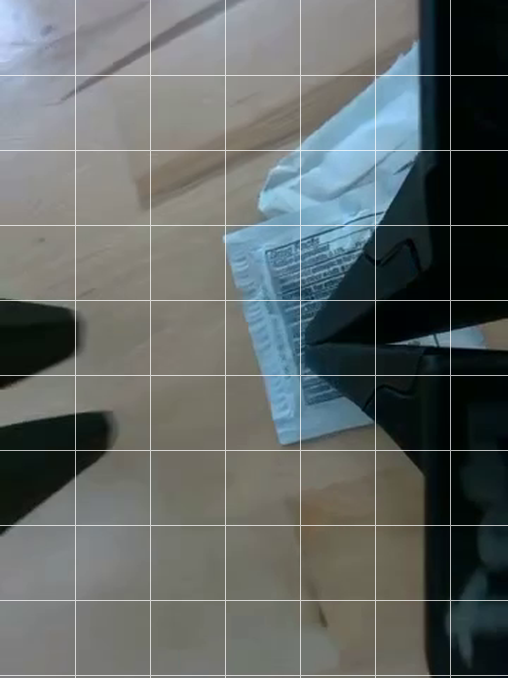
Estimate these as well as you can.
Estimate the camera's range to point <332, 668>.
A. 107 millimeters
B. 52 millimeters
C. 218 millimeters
A
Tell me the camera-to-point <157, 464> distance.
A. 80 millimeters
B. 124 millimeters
B
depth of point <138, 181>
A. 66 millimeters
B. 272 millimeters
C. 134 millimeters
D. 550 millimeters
C
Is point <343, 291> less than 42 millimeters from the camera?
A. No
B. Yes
A
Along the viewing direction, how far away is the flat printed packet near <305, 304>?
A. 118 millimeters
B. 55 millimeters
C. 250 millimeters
A
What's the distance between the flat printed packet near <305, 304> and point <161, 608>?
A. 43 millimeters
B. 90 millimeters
B
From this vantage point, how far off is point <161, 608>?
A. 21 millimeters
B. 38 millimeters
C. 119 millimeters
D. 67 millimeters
C
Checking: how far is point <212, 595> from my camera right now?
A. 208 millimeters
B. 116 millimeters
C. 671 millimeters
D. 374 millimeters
B
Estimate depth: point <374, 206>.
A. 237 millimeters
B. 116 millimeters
B
